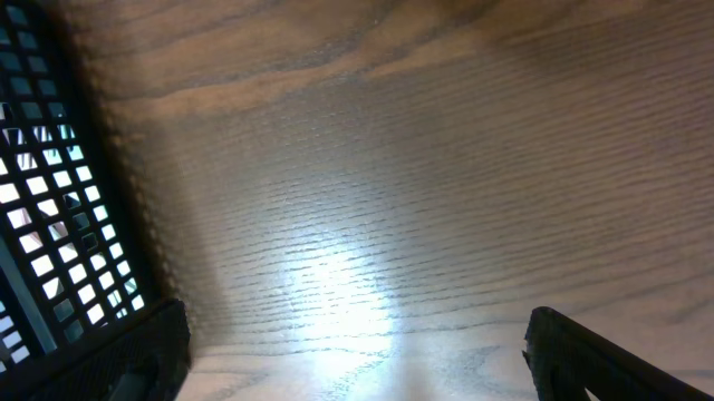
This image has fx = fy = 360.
What's the depth to the spot at pixel (527, 29)?
Answer:
18.2 cm
Depth comparison between the spot at pixel (407, 97) and the spot at pixel (253, 325): which is farther?
Answer:
the spot at pixel (253, 325)
Which is nearer in depth, the spot at pixel (241, 316) or the spot at pixel (61, 360)?
Answer:
the spot at pixel (61, 360)
For this image, determine the depth of the spot at pixel (494, 299).
Answer:
22.5 cm
Give an estimate of the distance between the spot at pixel (527, 29) and the spot at pixel (253, 325).
Answer:
24.6 cm
How far off is the spot at pixel (652, 323) from whoever took this picture?
Answer:
21.7 cm
So how far is the spot at pixel (494, 299) from the spot at pixel (61, 360)?
Answer:
21.5 cm
